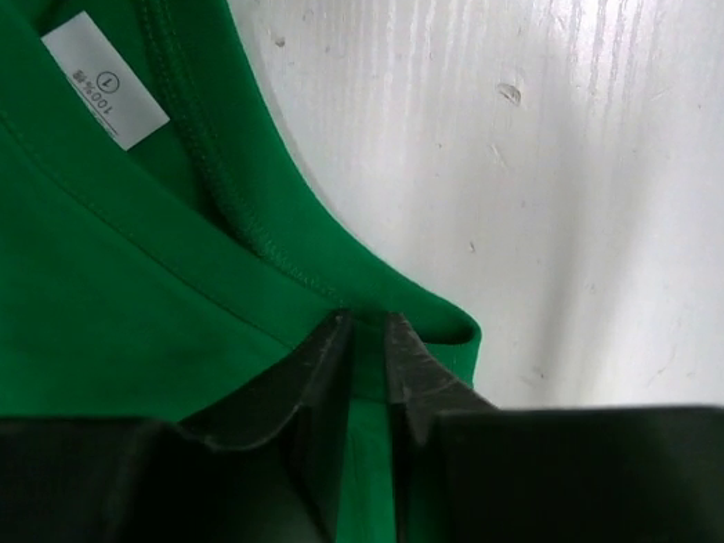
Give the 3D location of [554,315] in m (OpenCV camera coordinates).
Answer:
(0.058, 0.013, 0.161)

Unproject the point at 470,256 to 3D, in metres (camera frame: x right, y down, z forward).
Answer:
(0.031, -0.004, 0.155)

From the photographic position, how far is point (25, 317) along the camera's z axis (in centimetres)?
14.2

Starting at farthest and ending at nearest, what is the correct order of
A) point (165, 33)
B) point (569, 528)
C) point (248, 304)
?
point (248, 304), point (165, 33), point (569, 528)

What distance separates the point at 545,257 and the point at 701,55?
66 millimetres

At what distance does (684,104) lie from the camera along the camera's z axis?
13.8 cm

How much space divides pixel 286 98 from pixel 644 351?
13.0cm

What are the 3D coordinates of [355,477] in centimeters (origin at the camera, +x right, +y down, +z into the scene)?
(-0.2, 6.2, 16.5)

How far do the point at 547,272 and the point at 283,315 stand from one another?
7.7 centimetres

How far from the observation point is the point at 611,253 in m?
0.153

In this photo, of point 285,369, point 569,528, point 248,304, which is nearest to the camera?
point 569,528

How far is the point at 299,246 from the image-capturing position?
0.470 feet

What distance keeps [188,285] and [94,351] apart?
3.2cm

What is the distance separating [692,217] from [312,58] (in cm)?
11.4

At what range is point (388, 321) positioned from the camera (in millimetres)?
134

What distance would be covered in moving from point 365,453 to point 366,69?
109 millimetres

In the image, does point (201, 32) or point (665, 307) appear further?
point (665, 307)

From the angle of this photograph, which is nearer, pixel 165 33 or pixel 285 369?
pixel 285 369

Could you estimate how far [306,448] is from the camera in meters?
0.078

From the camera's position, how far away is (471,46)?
13.5 cm

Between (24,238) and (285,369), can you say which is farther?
(24,238)

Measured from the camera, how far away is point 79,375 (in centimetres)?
15.0

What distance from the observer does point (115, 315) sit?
144 millimetres
